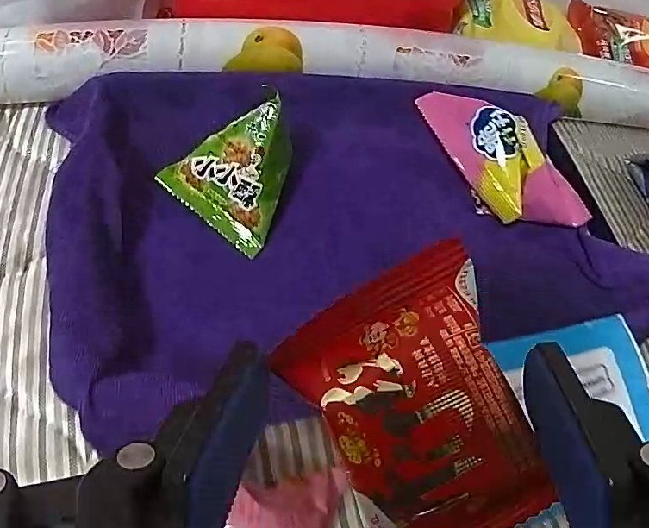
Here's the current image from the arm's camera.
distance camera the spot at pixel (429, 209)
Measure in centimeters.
Close to 34.3 cm.

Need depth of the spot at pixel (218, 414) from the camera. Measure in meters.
Looks like 0.092 m.

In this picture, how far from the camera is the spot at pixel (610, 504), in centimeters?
Approximately 6.4 cm.

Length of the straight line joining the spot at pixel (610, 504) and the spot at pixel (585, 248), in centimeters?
About 30.3 cm.

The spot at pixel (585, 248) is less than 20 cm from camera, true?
No

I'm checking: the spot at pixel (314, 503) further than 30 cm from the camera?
No

